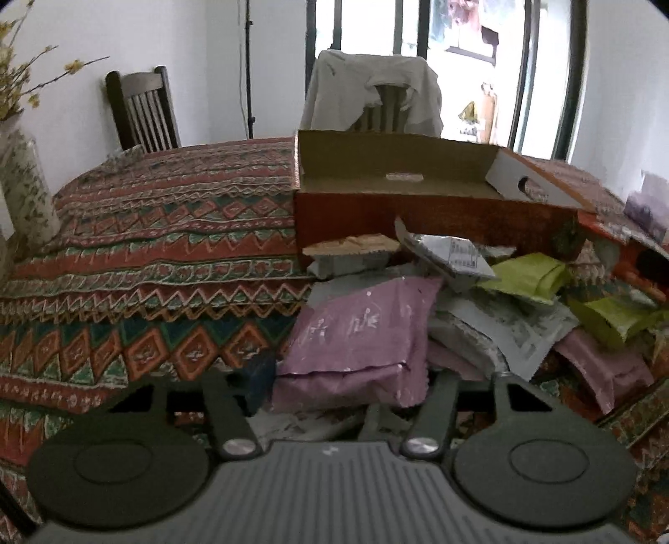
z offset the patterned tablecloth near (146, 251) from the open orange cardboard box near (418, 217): 4.4 centimetres.
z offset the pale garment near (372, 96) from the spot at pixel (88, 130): 53.9 centimetres.
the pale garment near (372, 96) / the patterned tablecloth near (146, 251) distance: 107.6 centimetres.
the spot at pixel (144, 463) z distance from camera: 4.6 centimetres.
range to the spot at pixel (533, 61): 160.1 centimetres.
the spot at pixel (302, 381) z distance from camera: 12.6 centimetres.
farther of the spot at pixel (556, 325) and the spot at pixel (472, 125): The spot at pixel (472, 125).
